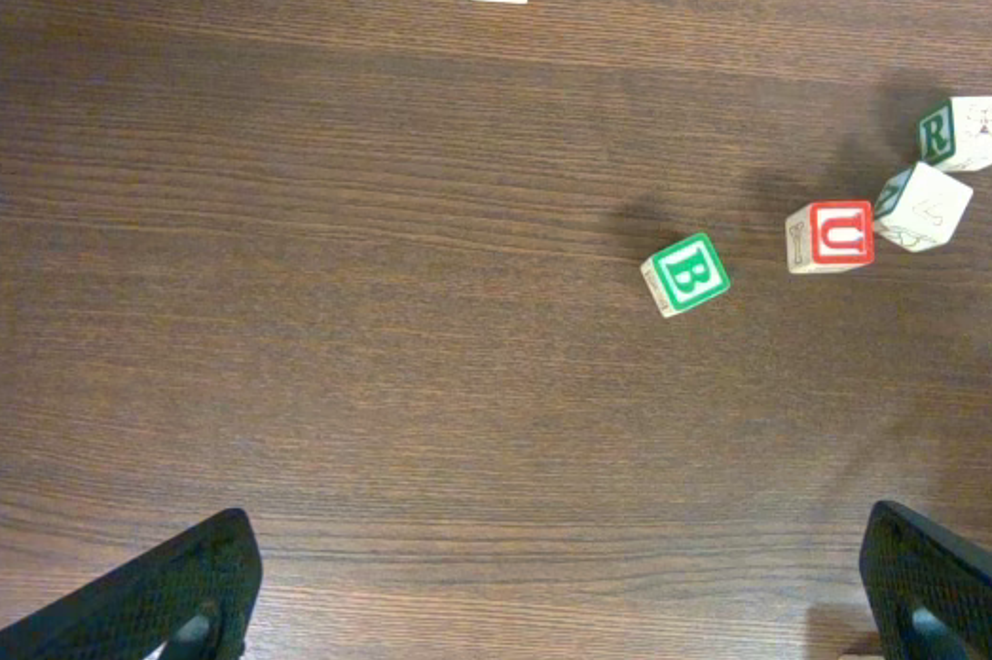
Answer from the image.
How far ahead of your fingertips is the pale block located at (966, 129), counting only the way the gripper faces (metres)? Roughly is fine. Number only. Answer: 0.24
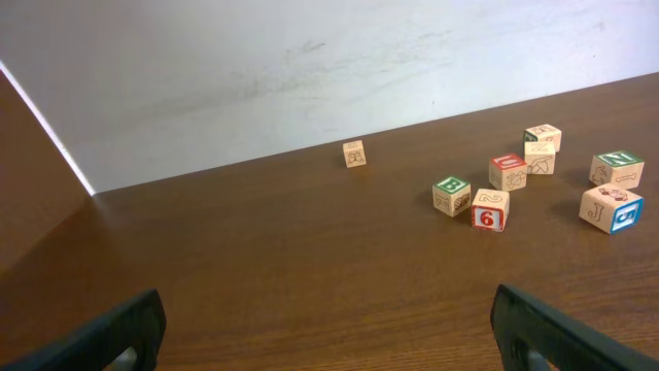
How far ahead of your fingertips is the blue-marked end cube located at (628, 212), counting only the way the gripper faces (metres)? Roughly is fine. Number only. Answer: 0.18
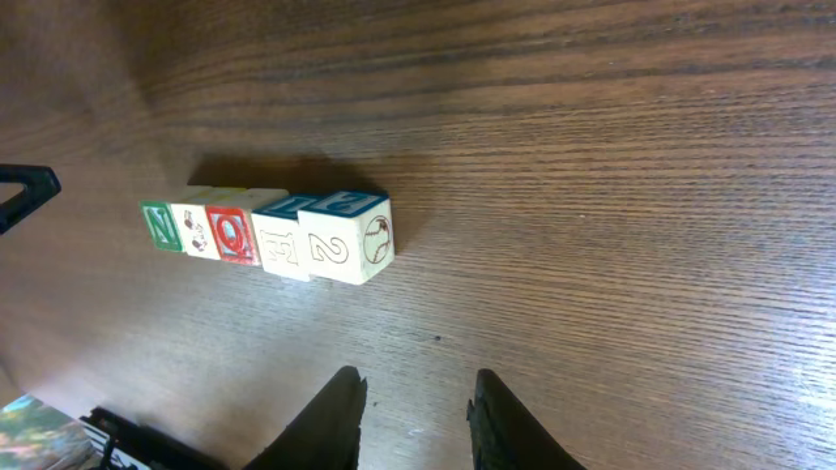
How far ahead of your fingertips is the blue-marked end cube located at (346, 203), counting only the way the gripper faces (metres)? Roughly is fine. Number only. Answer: 0.10
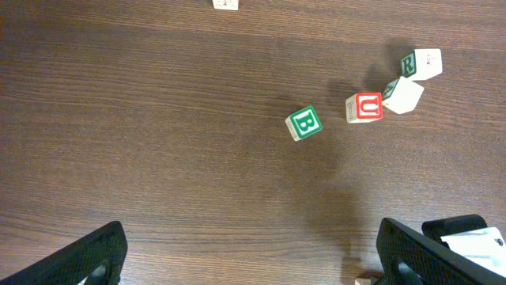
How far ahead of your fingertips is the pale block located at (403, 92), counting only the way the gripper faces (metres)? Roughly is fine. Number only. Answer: 0.22
